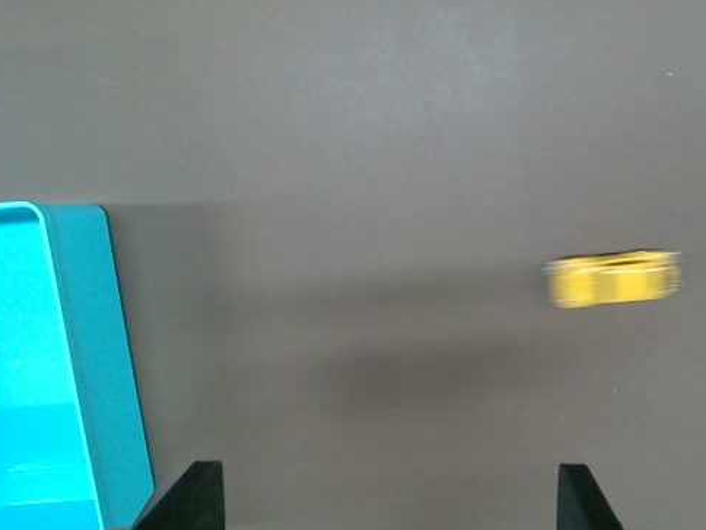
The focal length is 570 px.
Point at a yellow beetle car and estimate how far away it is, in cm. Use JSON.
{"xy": [633, 275], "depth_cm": 53.4}
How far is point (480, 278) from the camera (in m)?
0.544
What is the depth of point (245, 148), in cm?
52.2
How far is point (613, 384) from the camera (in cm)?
56.3
